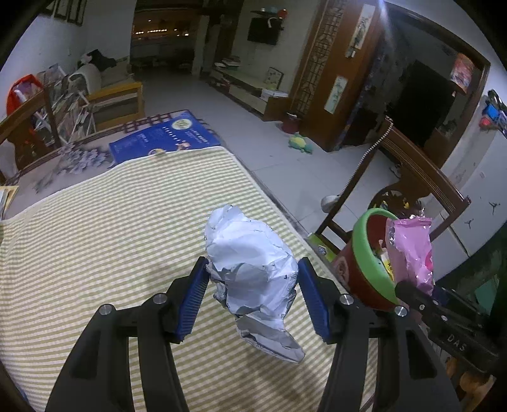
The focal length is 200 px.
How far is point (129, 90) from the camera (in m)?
1.257
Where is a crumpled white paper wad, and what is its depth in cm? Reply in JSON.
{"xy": [253, 269], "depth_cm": 9.7}
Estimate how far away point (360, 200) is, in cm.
175.9
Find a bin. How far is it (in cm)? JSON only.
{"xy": [364, 247], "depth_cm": 28.1}
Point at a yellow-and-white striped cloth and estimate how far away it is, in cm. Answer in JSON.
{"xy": [111, 237], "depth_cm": 25.0}
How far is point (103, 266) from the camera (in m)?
0.219
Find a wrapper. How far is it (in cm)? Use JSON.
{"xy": [412, 250], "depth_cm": 13.0}
